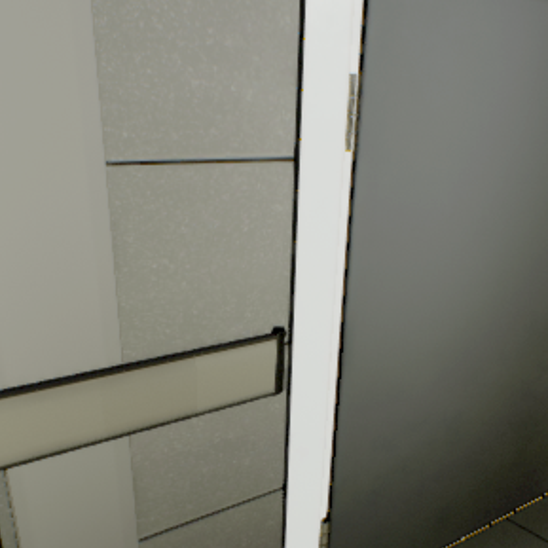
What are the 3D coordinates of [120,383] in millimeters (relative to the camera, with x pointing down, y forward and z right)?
(262, 1384, -359)

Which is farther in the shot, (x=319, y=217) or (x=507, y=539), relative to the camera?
(x=507, y=539)

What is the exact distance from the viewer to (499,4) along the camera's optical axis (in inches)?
76.3

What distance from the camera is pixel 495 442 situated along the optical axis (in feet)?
8.22

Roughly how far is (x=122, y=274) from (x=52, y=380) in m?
0.29

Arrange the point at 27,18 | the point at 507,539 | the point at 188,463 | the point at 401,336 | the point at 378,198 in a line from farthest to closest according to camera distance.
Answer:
the point at 507,539 → the point at 401,336 → the point at 378,198 → the point at 188,463 → the point at 27,18

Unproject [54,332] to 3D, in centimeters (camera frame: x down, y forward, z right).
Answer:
(13, 130, -47)

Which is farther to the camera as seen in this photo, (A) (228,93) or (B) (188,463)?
(B) (188,463)

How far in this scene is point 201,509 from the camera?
5.45ft

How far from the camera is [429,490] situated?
230 centimetres

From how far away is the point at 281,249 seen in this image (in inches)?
65.4

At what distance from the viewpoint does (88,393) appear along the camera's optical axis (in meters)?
1.34

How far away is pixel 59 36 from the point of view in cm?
123

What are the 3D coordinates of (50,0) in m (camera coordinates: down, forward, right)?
(-0.47, 1.21, -0.40)

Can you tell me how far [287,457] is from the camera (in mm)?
1805

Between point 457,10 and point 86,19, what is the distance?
1.06 metres

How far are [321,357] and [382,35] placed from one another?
2.79ft

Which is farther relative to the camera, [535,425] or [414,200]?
[535,425]

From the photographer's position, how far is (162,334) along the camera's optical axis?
1489 mm

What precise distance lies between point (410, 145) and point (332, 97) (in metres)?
0.32

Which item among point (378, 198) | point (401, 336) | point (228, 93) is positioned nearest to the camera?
point (228, 93)

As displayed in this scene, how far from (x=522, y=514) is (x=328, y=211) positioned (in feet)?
6.56

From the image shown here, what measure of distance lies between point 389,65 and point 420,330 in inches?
31.8
